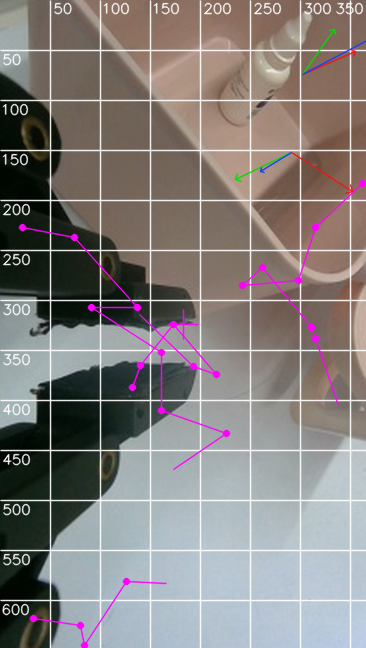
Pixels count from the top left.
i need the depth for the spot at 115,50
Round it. 10 centimeters
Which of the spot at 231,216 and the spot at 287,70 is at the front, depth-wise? the spot at 231,216
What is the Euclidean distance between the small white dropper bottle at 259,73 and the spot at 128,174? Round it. 16 centimeters
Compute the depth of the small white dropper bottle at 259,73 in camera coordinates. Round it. 23 centimeters
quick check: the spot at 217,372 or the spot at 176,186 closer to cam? the spot at 176,186
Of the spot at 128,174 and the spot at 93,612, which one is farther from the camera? the spot at 93,612
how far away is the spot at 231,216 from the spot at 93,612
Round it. 21 centimeters
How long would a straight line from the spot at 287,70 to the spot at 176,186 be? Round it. 17 centimeters
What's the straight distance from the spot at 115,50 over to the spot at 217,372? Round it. 19 centimeters
